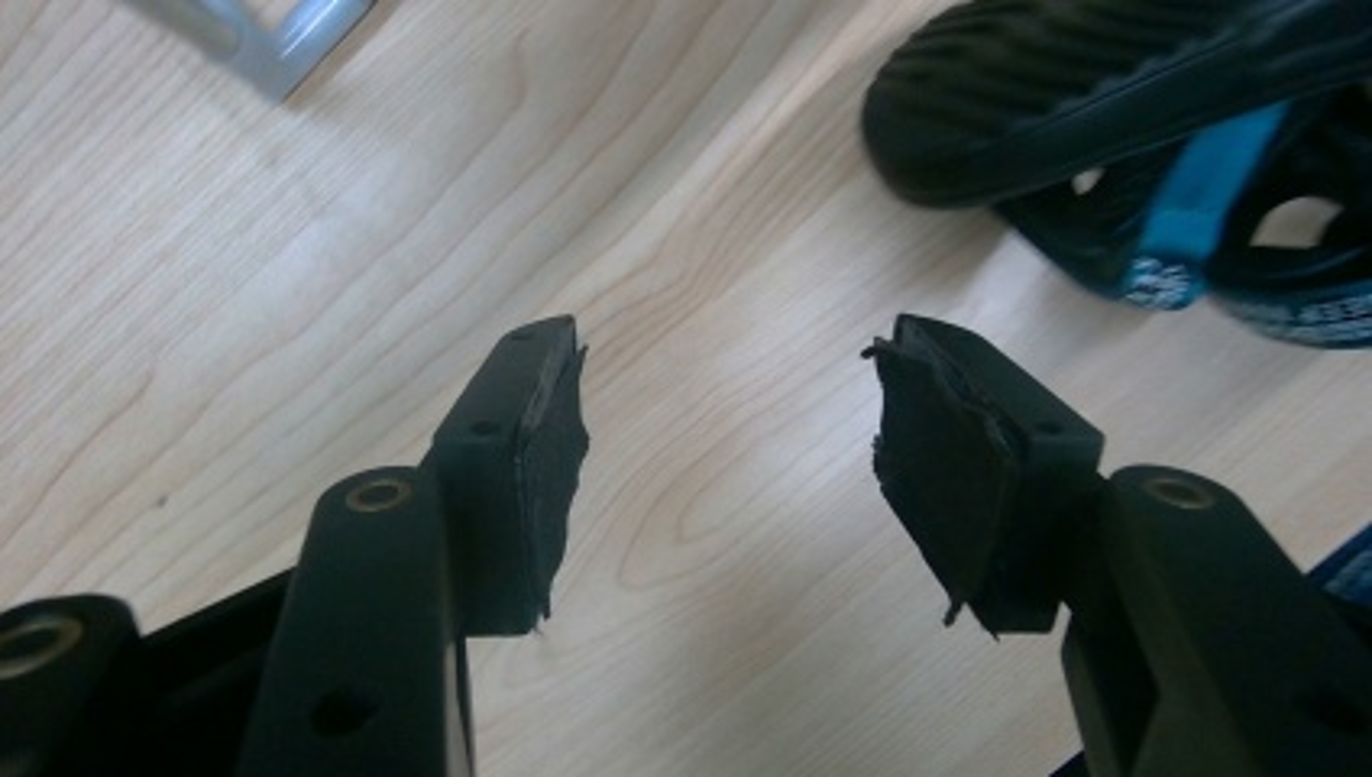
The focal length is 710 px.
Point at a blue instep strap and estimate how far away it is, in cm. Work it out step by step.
Location: (1198, 192)
Endpoints: (1163, 182), (1228, 212)
Span in the image = √((1228 - 1163)² + (212 - 182)²) = 72 px
True span ≈ 1.5 cm
Distance = focal length × true span / span in the image = 710 × 1.5 / 72 = 14.8 cm
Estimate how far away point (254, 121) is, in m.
0.184
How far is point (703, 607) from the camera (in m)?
0.201
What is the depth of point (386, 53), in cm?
18.3
